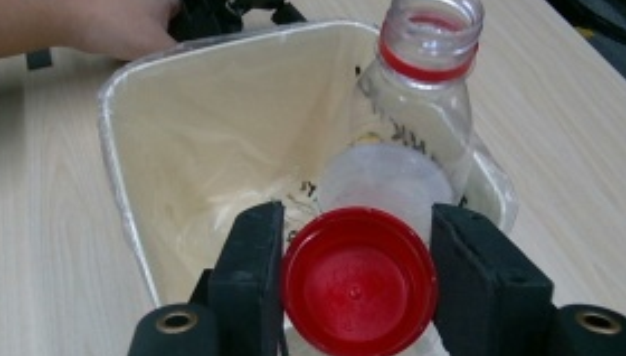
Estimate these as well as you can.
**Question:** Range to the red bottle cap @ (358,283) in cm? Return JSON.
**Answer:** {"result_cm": 9.4}

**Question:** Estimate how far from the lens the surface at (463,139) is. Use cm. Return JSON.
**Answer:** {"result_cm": 18.4}

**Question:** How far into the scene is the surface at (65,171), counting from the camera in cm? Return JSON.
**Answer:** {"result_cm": 38.4}

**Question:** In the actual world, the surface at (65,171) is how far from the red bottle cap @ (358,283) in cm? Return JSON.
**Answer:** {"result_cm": 35.6}

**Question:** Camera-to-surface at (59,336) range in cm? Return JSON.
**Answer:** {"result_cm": 30.8}

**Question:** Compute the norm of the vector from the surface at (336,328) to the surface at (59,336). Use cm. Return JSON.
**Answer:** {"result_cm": 28.5}

